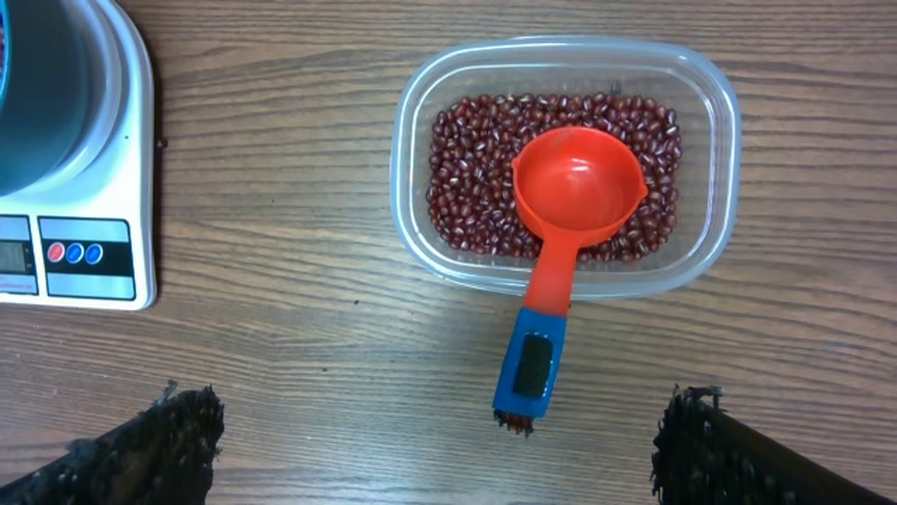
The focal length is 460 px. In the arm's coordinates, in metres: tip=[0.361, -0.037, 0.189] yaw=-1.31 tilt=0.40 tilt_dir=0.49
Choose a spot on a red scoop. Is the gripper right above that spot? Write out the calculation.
Red scoop: at (578, 183)
Going straight down, the gripper lands at: (476, 293)
Gap right in the image ~ 0.056 m
Gap up in the image ~ 0.066 m
Image right, in the arm's axes = (cos(yaw), sin(yaw)) = (cos(-1.31), sin(-1.31)) = (0.258, -0.966)
Image up, in the arm's axes = (-sin(yaw), cos(yaw)) = (0.966, 0.258)
Move = gap right * image right + gap up * image up = 0.056 * (0.258, -0.966) + 0.066 * (0.966, 0.258) = (0.078, -0.037) m
Target = tip + move = (0.361, -0.037) + (0.078, -0.037) = (0.439, -0.074) m
Distance to move = sqrt(0.078**2 + (-0.037)**2) = 0.086 m
Lined up (within 0.02 m)? 0.086 >= 0.02, so no
